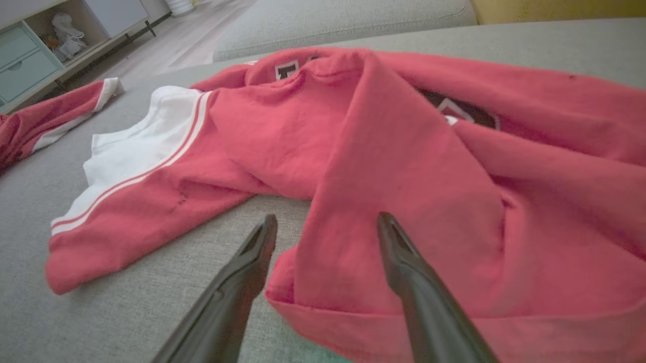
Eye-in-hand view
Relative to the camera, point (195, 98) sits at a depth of 19.5 centimeters.
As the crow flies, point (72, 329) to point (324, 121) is 19.1 centimeters.
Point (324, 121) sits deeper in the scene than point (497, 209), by 3.4 centimeters.
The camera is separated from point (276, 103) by 15.4 centimeters.
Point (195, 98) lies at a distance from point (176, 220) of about 10.4 centimeters.
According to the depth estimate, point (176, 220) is 15.1 centimeters from the camera.
